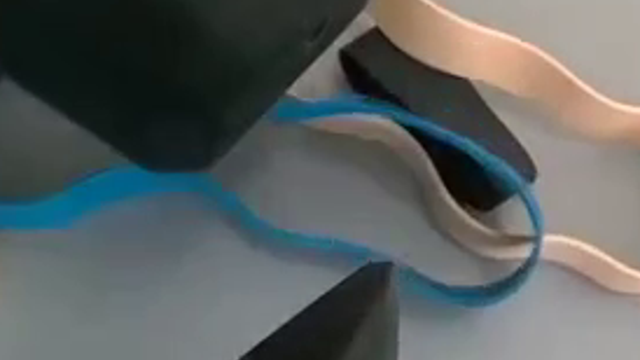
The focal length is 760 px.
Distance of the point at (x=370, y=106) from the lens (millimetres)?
about 191 mm
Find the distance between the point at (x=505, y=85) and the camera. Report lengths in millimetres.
about 195 mm
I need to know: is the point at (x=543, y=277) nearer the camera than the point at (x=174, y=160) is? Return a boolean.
false
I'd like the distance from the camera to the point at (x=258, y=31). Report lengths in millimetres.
about 108 mm
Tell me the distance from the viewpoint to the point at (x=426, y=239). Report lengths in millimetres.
about 193 mm
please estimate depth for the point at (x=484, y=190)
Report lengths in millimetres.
about 191 mm
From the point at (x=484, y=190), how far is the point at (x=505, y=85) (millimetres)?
about 29 mm
